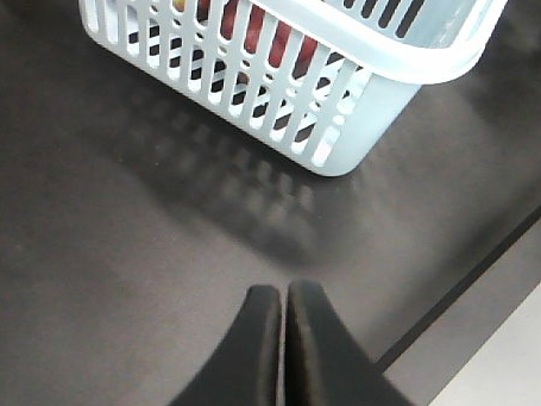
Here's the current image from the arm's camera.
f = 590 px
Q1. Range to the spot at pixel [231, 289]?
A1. 35.3 cm.

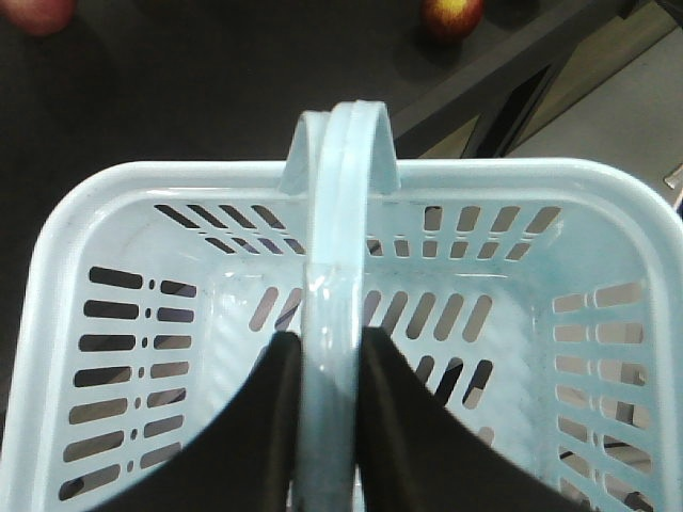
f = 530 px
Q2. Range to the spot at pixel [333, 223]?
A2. 11.5 cm.

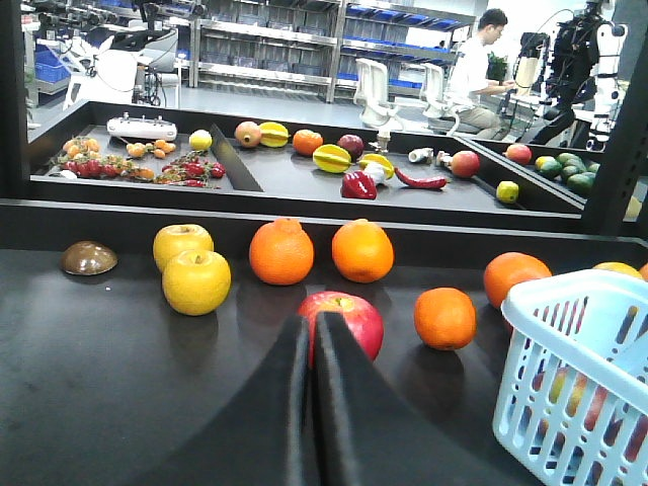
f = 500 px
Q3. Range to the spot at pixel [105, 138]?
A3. 132.2 cm.

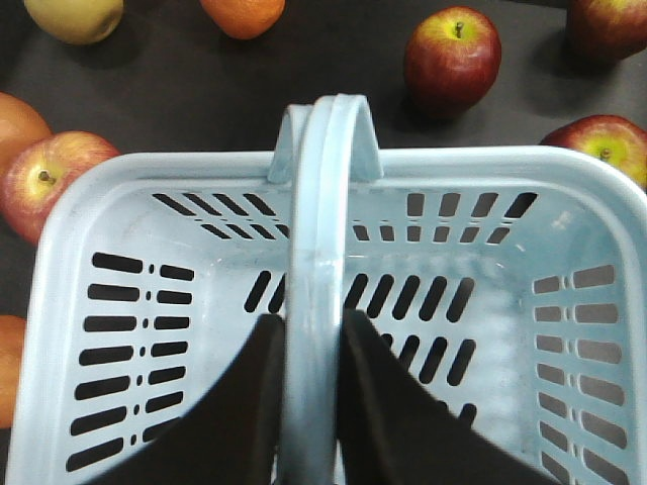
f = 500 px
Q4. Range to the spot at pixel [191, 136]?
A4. 45.4 cm.

